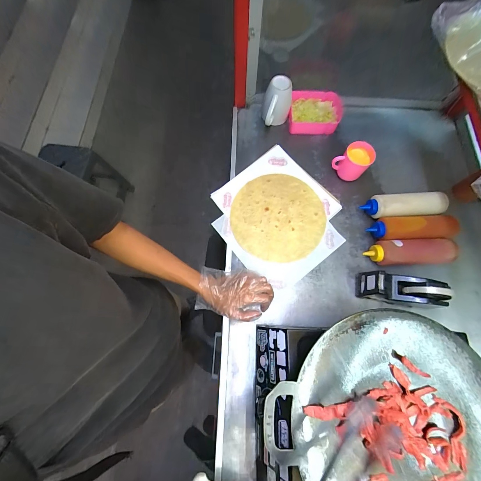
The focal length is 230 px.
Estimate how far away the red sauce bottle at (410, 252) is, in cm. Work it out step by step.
Opposite edges: (362, 254), (458, 251)
Actual span ≈ 23.5 cm
Apparent span = sqrt((458 - 362)^2 + (254 - 251)^2) = 96 px
Depth = focal length * actual span / apparent span = 230 * 23.5 / 96 = 56.3 cm
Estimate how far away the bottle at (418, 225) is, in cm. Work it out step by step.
Opposite edges: (366, 229), (459, 227)
Actual span ≈ 23.7 cm
Apparent span = sqrt((459 - 366)^2 + (229 - 227)^2) = 93 px
Depth = focal length * actual span / apparent span = 230 * 23.7 / 93 = 58.6 cm
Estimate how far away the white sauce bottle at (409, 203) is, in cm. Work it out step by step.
Opposite edges: (359, 207), (449, 201)
Actual span ≈ 23.4 cm
Apparent span = sqrt((449 - 359)^2 + (207 - 201)^2) = 90 px
Depth = focal length * actual span / apparent span = 230 * 23.4 / 90 = 59.8 cm
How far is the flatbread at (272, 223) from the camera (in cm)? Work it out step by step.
Opposite edges: (229, 219), (327, 219)
Actual span ≈ 26.1 cm
Apparent span = 327 - 229 = 98 px
Depth = focal length * actual span / apparent span = 230 * 26.1 / 98 = 61.3 cm
